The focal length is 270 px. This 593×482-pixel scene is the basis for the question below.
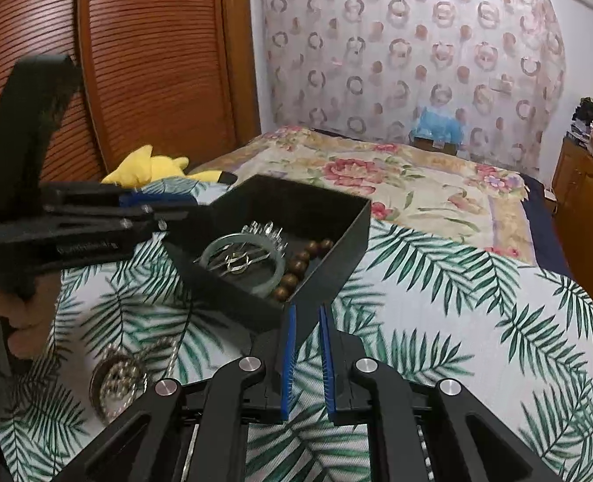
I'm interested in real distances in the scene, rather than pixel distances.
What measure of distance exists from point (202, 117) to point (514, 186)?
58.33 inches

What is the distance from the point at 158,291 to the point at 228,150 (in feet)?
4.173

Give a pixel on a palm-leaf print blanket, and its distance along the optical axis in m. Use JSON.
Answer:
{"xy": [462, 300], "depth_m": 0.194}

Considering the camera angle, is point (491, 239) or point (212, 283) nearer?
point (212, 283)

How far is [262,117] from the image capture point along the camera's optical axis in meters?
2.283

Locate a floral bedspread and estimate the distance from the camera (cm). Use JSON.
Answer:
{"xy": [396, 178], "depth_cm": 100.0}

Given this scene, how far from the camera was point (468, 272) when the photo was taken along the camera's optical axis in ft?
0.711

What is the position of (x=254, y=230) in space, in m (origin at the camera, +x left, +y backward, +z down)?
(0.042, -0.265, -0.010)

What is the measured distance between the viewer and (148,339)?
0.194 m

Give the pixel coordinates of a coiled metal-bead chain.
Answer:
(119, 375)

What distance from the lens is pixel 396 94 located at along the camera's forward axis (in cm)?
164.7

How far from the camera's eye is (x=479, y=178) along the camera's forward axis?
0.975 m

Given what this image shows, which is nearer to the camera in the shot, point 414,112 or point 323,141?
point 323,141

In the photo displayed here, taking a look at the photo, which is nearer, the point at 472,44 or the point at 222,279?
the point at 222,279

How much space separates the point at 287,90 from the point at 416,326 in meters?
2.278

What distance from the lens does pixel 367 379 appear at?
72mm

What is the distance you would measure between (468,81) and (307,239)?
74.60 inches

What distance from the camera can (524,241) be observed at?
645 millimetres

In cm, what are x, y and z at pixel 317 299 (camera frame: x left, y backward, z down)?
(-1.4, -18.0, 4.0)

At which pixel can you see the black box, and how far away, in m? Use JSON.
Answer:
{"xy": [344, 251], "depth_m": 0.194}

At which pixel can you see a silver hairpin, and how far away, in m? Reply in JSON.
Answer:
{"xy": [238, 262], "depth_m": 0.249}

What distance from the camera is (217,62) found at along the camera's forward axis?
1.085 m
